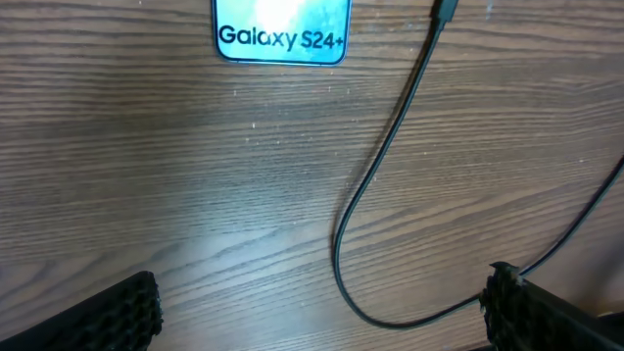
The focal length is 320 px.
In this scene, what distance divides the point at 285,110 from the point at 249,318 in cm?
17.6

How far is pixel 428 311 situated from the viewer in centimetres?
31.6

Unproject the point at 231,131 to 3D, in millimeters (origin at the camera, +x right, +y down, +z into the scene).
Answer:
(-50, -27, 200)

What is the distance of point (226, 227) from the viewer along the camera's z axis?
22.6 cm

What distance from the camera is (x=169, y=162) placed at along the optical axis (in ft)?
0.652

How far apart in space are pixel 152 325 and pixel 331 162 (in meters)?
0.156

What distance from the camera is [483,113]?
0.236m

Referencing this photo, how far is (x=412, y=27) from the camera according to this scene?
198 mm

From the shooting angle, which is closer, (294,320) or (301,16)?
(301,16)

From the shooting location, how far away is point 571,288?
0.358 meters

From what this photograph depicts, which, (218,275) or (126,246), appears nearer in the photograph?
(126,246)

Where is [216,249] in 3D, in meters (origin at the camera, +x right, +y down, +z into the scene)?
(-0.069, 0.054, 0.232)

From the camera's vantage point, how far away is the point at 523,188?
0.277 metres

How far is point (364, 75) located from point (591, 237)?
31.3 cm

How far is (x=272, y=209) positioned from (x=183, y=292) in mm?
95

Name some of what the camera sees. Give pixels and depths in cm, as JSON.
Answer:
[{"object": "wooden table", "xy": [194, 195], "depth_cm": 21.1}]

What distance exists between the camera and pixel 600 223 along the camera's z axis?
321mm
